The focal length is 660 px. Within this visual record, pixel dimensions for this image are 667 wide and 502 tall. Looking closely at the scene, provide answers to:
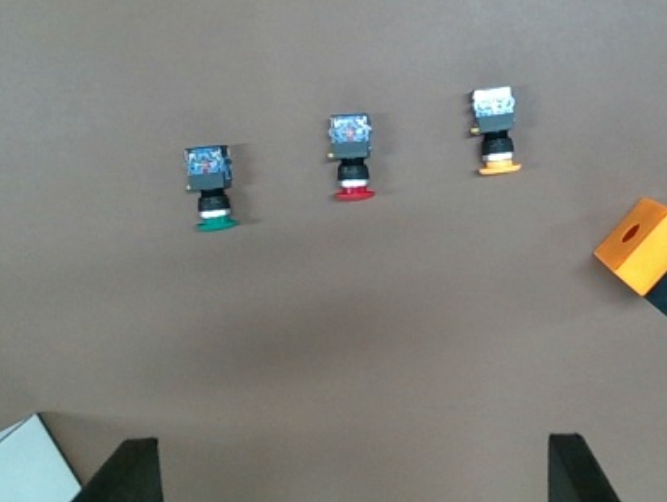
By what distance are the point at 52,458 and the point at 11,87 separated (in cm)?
37.1

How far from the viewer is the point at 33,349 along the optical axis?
71.0 cm

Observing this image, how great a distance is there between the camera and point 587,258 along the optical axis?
2.019 feet

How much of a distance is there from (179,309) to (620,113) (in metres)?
0.466

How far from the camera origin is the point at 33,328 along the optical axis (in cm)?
70.5

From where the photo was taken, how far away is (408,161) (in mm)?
617

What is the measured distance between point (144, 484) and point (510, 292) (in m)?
0.528

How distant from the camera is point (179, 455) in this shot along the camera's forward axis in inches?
28.27

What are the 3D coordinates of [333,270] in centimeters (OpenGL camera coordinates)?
(0.1, -1.8, -65.1)

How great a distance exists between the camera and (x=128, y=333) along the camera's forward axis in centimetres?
69.3

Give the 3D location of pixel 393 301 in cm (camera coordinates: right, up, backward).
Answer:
(6.0, -4.9, -65.1)

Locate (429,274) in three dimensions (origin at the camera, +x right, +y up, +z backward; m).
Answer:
(0.094, -0.022, -0.640)

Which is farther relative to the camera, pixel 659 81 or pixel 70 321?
pixel 70 321

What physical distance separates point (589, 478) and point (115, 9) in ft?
2.022

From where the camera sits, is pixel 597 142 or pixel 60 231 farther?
pixel 60 231

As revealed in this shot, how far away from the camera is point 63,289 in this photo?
0.691 metres

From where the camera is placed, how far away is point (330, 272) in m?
0.652

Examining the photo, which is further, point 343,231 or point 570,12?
point 343,231

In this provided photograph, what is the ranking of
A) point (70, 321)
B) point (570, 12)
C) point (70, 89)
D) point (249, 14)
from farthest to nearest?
point (70, 321) → point (70, 89) → point (249, 14) → point (570, 12)

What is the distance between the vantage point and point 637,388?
640 mm

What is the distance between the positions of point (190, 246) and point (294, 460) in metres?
0.245

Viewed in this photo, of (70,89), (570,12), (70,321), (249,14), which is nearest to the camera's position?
(570,12)

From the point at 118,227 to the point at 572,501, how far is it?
1.975 ft
